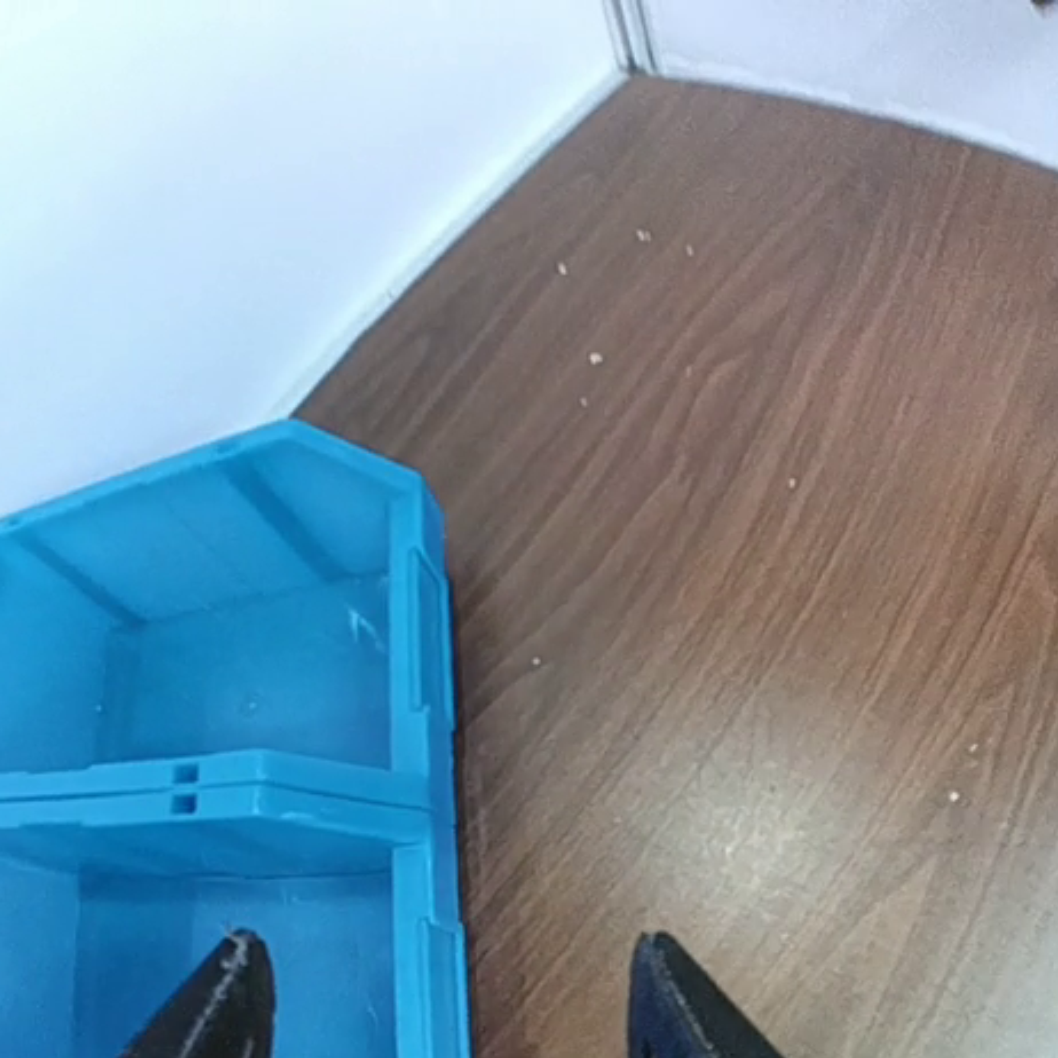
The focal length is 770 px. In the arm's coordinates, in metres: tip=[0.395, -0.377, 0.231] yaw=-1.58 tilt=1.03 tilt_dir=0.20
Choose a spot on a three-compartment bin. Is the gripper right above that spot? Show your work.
Three-compartment bin: at (188, 722)
Going straight down, the gripper lands at: (630, 994)
Error right in the image ≈ -0.218 m
Error up in the image ≈ 0.139 m
Image right, in the arm's axes = (cos(yaw), sin(yaw)) = (cos(-1.58), sin(-1.58)) = (-0.009, -1.000)
Image up, in the arm's axes = (-sin(yaw), cos(yaw)) = (1.000, -0.009)
Move = error right × image right + error up × image up = -0.218 × (-0.009, -1.000) + 0.139 × (1.000, -0.009) = (0.141, 0.217) m
New position = tip + move = (0.395, -0.377) + (0.141, 0.217) = (0.536, -0.160) m
Length of the move = √(0.141² + 0.217²) = 0.259 m
Lined up (within 0.02 m)? 0.259 ≥ 0.02, so no
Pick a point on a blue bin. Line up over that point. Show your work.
Blue bin: at (58, 917)
Going straight down, the gripper lands at: (630, 994)
Error right in the image ≈ -0.284 m
Error up in the image ≈ 0.027 m
Image right, in the arm's axes = (cos(yaw), sin(yaw)) = (cos(-1.58), sin(-1.58)) = (-0.009, -1.000)
Image up, in the arm's axes = (-sin(yaw), cos(yaw)) = (1.000, -0.009)
Move = error right × image right + error up × image up = -0.284 × (-0.009, -1.000) + 0.027 × (1.000, -0.009) = (0.030, 0.284) m
New position = tip + move = (0.395, -0.377) + (0.030, 0.284) = (0.425, -0.093) m
Length of the move = √(0.030² + 0.284²) = 0.286 m
Lined up before moving (within 0.02 m)? 0.286 ≥ 0.02, so no
